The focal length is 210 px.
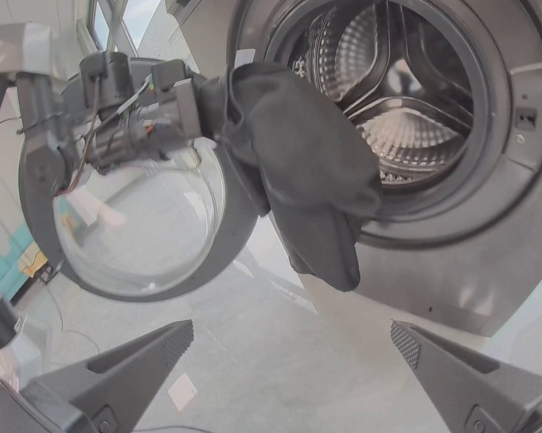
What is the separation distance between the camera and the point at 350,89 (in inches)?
18.61

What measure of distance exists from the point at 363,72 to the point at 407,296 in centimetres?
51.9

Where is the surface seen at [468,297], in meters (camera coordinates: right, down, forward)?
(0.335, 0.141, 0.261)

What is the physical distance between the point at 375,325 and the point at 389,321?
36 mm

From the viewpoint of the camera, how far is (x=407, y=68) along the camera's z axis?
0.340 meters

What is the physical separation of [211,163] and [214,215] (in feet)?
0.290

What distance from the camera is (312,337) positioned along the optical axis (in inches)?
19.29

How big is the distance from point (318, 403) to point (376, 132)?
68.2 centimetres

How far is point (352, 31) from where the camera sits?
0.365 meters

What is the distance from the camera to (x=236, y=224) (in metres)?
0.407

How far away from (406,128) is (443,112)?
0.102 meters

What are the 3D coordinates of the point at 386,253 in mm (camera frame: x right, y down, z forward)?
(207, 67, 347)

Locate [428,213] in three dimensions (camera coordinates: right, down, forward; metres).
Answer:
(0.216, -0.004, 0.247)

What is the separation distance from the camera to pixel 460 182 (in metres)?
0.190

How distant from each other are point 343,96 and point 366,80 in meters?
0.083

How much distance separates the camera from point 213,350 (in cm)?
56.4

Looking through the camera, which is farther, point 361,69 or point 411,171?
point 411,171

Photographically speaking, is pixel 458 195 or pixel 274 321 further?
pixel 274 321

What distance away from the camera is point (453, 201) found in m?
0.210

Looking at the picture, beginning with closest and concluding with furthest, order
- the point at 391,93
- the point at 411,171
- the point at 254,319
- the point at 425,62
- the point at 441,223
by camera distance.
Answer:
the point at 441,223
the point at 425,62
the point at 391,93
the point at 411,171
the point at 254,319

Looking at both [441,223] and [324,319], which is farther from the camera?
[324,319]

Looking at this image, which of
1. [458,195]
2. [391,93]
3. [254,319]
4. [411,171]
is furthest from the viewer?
[254,319]

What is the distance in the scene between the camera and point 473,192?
185mm
